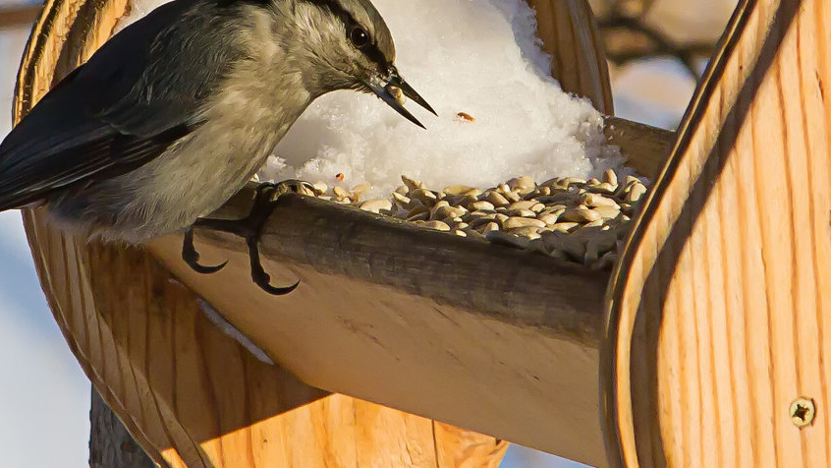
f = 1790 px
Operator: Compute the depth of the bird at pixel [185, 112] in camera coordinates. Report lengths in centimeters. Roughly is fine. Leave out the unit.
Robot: 46
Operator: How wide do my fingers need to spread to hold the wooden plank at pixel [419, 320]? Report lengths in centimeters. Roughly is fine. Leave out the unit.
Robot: 4
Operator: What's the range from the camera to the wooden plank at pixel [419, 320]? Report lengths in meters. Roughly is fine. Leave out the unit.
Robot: 0.41
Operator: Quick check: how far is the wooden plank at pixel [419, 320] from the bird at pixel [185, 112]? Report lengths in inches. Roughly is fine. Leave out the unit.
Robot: 4
